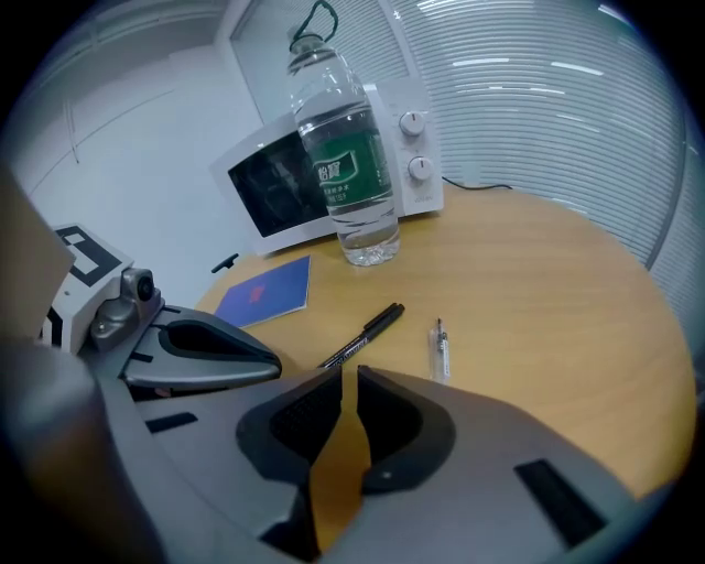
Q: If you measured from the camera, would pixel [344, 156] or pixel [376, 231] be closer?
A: pixel [344, 156]
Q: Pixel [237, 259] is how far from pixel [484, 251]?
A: roughly 1486mm
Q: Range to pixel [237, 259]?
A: roughly 1172mm
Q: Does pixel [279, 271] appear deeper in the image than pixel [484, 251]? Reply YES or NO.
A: YES
